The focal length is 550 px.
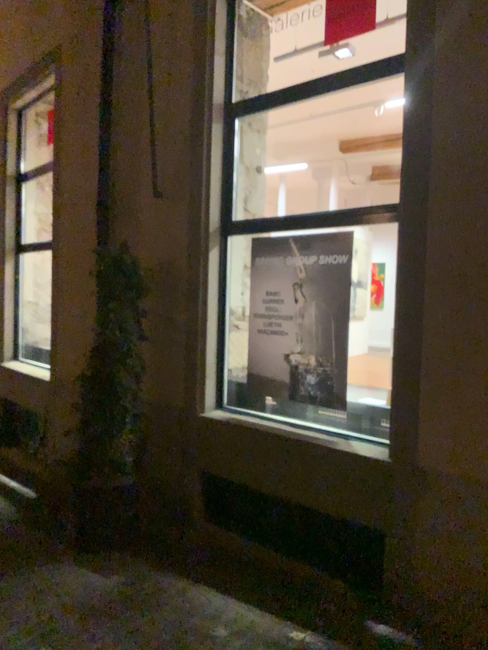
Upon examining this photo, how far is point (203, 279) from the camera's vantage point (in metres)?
3.98

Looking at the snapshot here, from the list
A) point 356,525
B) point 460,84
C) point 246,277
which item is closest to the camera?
point 460,84

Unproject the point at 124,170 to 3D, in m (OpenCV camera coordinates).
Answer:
(-1.00, -1.25, 4.61)

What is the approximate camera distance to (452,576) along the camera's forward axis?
2715 millimetres

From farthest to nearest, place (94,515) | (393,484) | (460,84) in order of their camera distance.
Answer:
(94,515), (393,484), (460,84)

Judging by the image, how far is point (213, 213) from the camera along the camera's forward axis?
3941 mm

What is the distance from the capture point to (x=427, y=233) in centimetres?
279

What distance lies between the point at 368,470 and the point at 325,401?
1.95 feet

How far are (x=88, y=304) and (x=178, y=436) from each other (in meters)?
1.51

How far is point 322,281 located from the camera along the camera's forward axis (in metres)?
3.48

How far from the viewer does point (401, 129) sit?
294cm

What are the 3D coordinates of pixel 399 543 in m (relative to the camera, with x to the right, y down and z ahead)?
(0.83, 1.20, 2.91)

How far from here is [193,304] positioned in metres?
4.04

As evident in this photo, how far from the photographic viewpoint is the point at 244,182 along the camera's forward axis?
14.4 feet

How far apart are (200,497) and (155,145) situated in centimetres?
273

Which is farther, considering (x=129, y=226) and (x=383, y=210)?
(x=129, y=226)

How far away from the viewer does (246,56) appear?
4363mm

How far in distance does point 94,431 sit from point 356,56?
10.5 feet

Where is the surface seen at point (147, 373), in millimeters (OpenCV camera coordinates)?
(-746, 433, 4270)

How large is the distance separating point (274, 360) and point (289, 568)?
1.33 m

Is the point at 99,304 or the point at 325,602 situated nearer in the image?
the point at 325,602

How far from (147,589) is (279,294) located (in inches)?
79.8

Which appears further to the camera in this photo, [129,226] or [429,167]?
[129,226]
